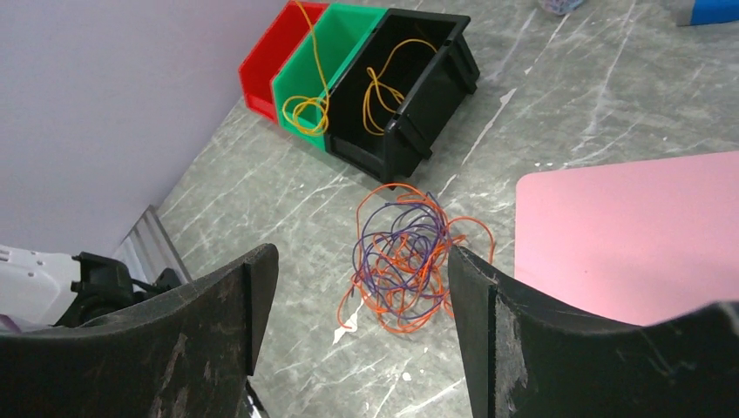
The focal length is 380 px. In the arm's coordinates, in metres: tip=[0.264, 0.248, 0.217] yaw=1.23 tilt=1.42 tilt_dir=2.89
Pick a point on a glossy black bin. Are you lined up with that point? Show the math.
Glossy black bin: pixel (435, 77)
Where the gripper would land if it went straight down: (499, 343)
Error right in the picture ≈ -0.006 m
Error up in the picture ≈ 0.242 m
Picture right, in the arm's axes = (cos(yaw), sin(yaw)) = (cos(1.23), sin(1.23)) = (0.334, 0.942)
Picture up, in the arm's axes = (-sin(yaw), cos(yaw)) = (-0.942, 0.334)
Move = error right * picture right + error up * picture up = -0.006 * (0.334, 0.942) + 0.242 * (-0.942, 0.334) = (-0.230, 0.075) m
Goal = tip + move = (0.264, 0.248) + (-0.230, 0.075) = (0.034, 0.323) m
Length of the move = sqrt((-0.230)^2 + 0.075^2) = 0.242 m
Lined up (within 0.02 m)? 0.242 >= 0.02, so no
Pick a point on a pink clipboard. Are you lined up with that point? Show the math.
Pink clipboard: pixel (627, 226)
Where the gripper would land if it went straight down: (499, 343)
Error right in the picture ≈ 0.111 m
Error up in the picture ≈ 0.075 m
Picture right, in the arm's axes = (cos(yaw), sin(yaw)) = (cos(1.23), sin(1.23)) = (0.334, 0.942)
Picture up, in the arm's axes = (-sin(yaw), cos(yaw)) = (-0.942, 0.334)
Move = error right * picture right + error up * picture up = 0.111 * (0.334, 0.942) + 0.075 * (-0.942, 0.334) = (-0.034, 0.130) m
Goal = tip + move = (0.264, 0.248) + (-0.034, 0.130) = (0.230, 0.378) m
Length of the move = sqrt((-0.034)^2 + 0.130^2) = 0.134 m
Lined up (within 0.02 m)? 0.134 >= 0.02, so no
